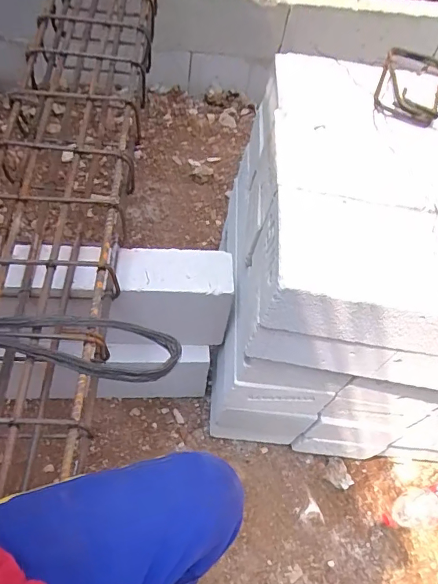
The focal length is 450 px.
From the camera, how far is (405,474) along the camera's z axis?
1.116 metres

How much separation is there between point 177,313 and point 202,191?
770mm

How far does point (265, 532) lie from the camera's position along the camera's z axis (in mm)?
959

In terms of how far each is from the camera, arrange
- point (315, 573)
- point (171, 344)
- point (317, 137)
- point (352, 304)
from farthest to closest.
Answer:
1. point (315, 573)
2. point (317, 137)
3. point (171, 344)
4. point (352, 304)

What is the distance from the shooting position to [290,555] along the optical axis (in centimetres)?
94.4

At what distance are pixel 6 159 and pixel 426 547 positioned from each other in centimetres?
120.6

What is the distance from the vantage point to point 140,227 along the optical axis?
1430 mm

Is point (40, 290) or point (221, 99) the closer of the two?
point (40, 290)

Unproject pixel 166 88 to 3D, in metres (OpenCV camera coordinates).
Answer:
(-0.190, -0.709, 1.691)

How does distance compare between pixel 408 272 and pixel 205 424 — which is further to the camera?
pixel 205 424

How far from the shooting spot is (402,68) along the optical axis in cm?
88.7

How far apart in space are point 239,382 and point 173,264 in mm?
245

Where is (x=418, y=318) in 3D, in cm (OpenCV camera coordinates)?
(26.3, 3.7, 61.5)

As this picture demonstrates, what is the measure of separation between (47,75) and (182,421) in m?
0.919

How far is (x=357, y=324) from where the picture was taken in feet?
2.087

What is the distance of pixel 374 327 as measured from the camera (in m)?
0.637

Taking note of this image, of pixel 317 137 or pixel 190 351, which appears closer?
pixel 317 137

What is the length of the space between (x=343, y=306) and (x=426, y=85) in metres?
0.512

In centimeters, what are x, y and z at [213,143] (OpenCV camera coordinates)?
(-2.1, -50.3, 163.7)

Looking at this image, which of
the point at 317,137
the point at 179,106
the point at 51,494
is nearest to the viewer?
the point at 51,494

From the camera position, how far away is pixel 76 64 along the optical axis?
1.025 m

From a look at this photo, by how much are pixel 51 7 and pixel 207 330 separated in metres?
0.741

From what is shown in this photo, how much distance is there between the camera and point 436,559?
99.1 centimetres
